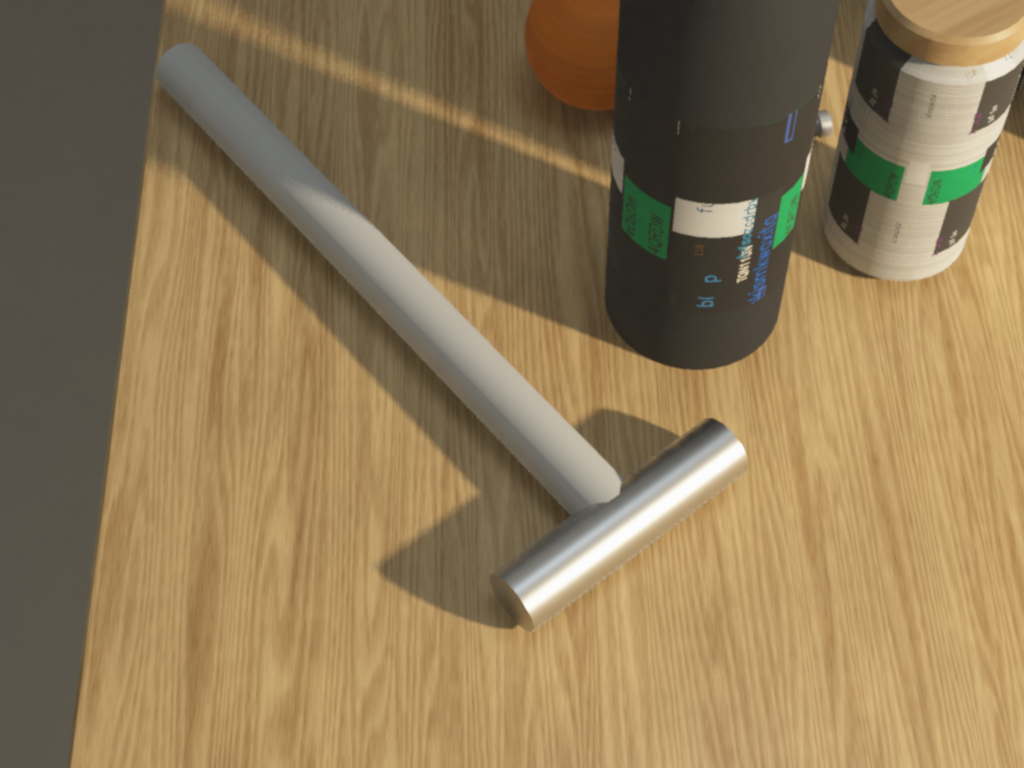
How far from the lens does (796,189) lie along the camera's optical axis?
653 millimetres

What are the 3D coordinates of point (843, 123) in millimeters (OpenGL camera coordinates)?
(136, 107, -708)

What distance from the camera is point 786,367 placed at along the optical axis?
0.726 metres

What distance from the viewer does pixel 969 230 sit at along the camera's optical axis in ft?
2.510

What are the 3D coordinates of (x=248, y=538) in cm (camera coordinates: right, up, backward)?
(-10.5, -6.1, -68.4)

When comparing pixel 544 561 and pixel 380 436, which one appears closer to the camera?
pixel 544 561

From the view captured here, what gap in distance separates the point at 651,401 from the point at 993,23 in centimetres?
20.2

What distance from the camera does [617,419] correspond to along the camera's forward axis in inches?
28.06

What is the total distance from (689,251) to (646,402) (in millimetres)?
83

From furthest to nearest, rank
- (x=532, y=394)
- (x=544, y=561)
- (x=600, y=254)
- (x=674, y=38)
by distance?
(x=600, y=254), (x=532, y=394), (x=544, y=561), (x=674, y=38)

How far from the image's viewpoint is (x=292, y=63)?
828mm

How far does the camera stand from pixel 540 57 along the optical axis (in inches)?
30.51

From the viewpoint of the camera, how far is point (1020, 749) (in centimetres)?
63.1

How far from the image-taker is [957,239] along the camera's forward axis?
731mm

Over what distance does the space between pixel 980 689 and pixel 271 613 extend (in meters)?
0.271

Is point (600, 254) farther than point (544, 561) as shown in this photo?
Yes

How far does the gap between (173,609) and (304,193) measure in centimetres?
19.4
